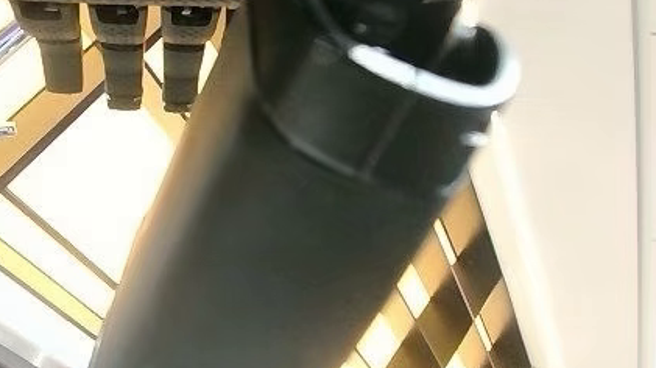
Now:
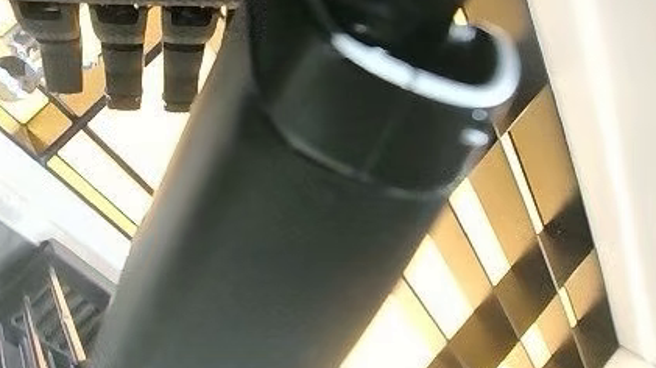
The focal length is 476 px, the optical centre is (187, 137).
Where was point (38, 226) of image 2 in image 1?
out of view
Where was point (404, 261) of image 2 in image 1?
on the gripper
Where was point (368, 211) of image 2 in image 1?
on the gripper
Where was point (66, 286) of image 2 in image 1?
out of view
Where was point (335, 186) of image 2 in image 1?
on the gripper
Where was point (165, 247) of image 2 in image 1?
on the gripper
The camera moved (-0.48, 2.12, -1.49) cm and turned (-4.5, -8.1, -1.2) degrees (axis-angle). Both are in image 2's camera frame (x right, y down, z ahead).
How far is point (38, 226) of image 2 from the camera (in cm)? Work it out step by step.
In image 1: out of view, so can't triangulate
Depth ≈ 45.2 cm
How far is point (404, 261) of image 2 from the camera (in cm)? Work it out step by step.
In image 1: it moves with the camera, so can't triangulate
Depth ≈ 6.2 cm
